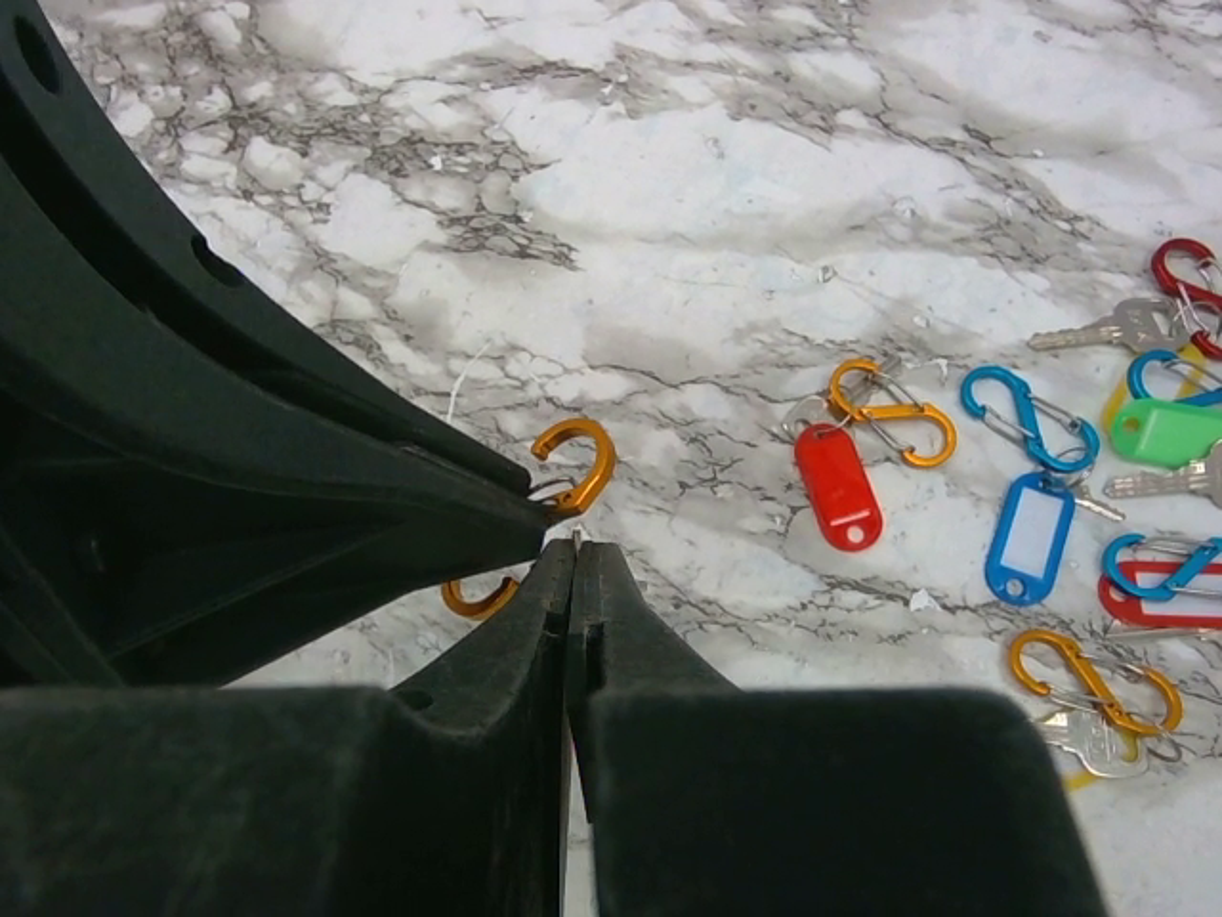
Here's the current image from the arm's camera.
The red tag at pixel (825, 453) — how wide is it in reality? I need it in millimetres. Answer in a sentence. A gripper closing on the red tag at pixel (825, 453) needs an opening of about 21 mm.
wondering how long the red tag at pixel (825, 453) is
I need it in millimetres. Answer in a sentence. Physically, the red tag at pixel (825, 453) is about 48 mm in length.
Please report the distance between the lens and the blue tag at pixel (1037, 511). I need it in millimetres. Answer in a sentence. The scene depth at the blue tag at pixel (1037, 511) is 261 mm.
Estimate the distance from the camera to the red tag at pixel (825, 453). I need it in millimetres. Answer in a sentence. Relative to the camera, the red tag at pixel (825, 453) sits at a depth of 276 mm.
